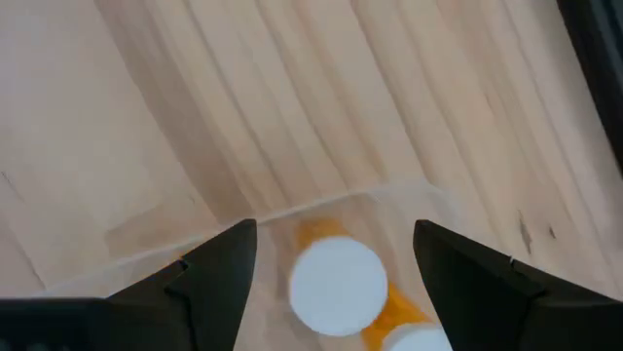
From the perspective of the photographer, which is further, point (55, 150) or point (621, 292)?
point (621, 292)

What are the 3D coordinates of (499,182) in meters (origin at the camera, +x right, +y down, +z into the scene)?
(0.139, 0.004, 0.230)

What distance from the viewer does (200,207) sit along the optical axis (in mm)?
209

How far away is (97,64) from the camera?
0.643 feet

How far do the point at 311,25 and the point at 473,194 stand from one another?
16.5cm

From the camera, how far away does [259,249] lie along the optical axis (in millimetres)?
214

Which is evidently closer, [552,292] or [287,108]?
[552,292]

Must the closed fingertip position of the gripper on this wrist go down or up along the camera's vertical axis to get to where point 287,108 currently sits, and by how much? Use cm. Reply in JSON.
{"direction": "up", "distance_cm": 6.4}

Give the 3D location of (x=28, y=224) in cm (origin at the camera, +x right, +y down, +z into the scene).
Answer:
(-17.9, 3.0, 19.8)

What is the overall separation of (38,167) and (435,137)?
0.862ft

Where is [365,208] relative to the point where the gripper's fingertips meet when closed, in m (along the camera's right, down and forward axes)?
(0.028, 0.003, 0.111)

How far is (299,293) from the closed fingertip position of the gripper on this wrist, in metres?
0.053

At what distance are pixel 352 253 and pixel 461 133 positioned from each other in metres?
0.137

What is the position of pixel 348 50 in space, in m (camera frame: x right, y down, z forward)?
(0.025, -0.086, 0.212)

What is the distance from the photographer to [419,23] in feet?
0.709

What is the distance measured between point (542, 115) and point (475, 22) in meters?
0.085

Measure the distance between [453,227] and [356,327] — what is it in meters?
0.121

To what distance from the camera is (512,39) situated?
0.224 metres

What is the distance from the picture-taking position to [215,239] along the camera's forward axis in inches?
3.44

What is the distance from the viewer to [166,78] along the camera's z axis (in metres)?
0.201

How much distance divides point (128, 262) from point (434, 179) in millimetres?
217

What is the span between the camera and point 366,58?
8.43 inches

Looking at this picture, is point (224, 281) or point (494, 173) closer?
point (224, 281)

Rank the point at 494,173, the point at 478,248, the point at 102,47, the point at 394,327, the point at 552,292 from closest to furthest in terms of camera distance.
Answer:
the point at 552,292, the point at 478,248, the point at 394,327, the point at 102,47, the point at 494,173

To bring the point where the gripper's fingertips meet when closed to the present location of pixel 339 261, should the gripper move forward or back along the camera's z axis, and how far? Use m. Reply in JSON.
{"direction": "forward", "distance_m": 0.036}

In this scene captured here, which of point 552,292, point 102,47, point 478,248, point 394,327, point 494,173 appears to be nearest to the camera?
point 552,292

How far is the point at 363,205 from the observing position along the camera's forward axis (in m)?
0.220
